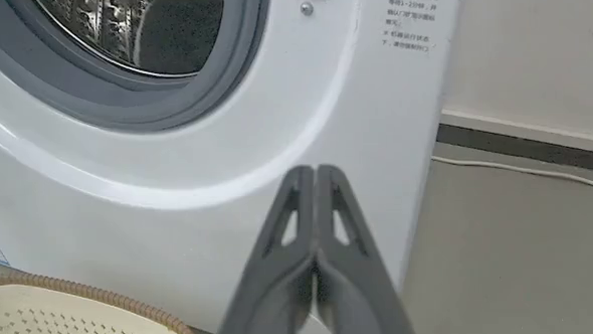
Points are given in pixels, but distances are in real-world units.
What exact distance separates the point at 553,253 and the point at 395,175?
0.517 m

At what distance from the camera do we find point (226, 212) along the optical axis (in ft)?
1.513

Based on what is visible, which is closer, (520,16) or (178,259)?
(178,259)

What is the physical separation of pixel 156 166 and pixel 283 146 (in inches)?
5.90

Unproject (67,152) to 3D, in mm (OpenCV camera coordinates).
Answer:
(-244, -16, 523)

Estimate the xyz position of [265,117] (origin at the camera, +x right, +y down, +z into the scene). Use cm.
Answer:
(-2.6, -4.1, 40.5)

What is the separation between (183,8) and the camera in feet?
1.922

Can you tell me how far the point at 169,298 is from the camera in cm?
59.7

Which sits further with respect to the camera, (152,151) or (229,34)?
(152,151)

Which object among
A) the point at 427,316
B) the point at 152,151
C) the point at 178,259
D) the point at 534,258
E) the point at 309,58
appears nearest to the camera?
the point at 309,58

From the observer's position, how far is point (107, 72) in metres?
0.530

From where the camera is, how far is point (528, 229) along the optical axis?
791mm

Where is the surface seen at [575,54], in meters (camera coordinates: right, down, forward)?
(0.454, -0.183, 0.785)

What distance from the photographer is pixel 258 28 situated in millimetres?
363

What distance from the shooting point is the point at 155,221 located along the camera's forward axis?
51.2 cm

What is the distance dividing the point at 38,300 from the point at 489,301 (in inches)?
22.88

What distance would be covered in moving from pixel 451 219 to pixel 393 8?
583mm

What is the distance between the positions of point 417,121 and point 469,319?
17.37 inches

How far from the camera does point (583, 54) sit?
0.780m

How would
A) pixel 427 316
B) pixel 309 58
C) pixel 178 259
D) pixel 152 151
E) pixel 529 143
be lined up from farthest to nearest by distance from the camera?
1. pixel 529 143
2. pixel 427 316
3. pixel 178 259
4. pixel 152 151
5. pixel 309 58

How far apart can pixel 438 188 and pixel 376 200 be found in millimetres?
510

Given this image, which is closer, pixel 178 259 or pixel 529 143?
pixel 178 259

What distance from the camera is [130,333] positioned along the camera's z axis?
0.538 m
